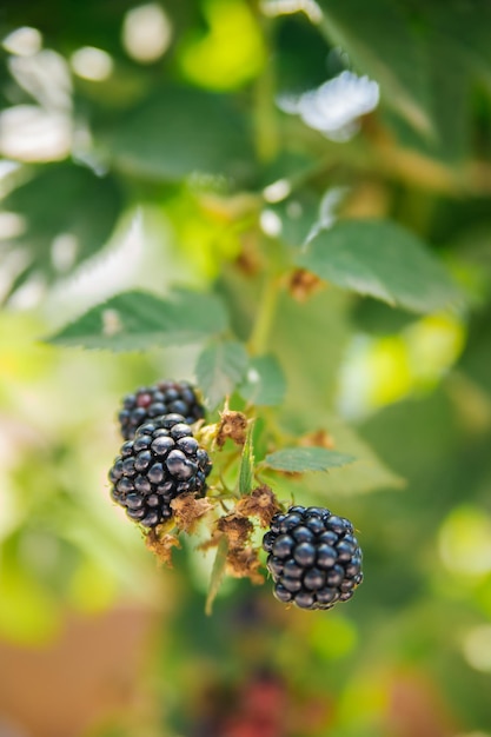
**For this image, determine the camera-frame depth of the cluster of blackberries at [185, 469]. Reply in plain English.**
The cluster of blackberries at [185, 469] appears at a camera distance of 242 mm.

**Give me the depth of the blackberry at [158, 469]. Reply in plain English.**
The blackberry at [158, 469] sits 242 mm from the camera.

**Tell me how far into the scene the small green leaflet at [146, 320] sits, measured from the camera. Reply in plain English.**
The depth of the small green leaflet at [146, 320] is 296 mm.

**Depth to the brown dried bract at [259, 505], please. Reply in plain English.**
The image puts the brown dried bract at [259, 505] at a depth of 238 mm.

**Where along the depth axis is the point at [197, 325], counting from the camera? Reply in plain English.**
The point at [197, 325] has a depth from the camera of 299 mm.

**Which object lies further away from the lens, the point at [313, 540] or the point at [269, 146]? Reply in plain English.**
Checking the point at [313, 540] against the point at [269, 146], the farther from the camera turns out to be the point at [269, 146].

